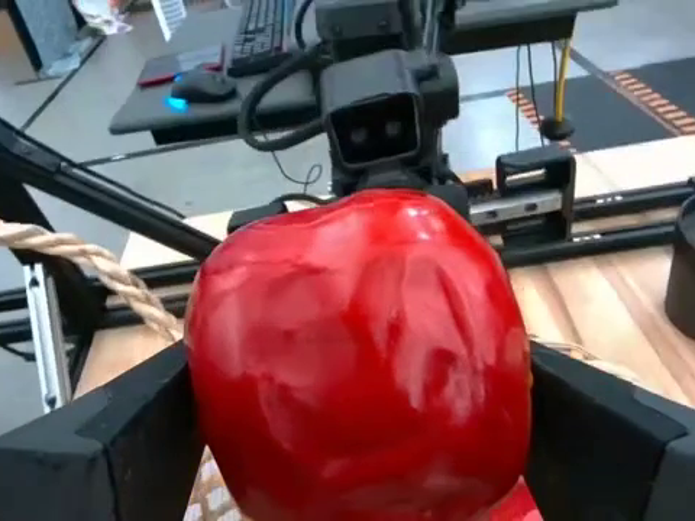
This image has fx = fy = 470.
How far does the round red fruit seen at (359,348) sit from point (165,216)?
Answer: 403 mm.
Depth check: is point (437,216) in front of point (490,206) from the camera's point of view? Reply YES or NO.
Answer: YES.
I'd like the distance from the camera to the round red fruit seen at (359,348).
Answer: 74 mm.
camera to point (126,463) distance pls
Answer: 60 mm.
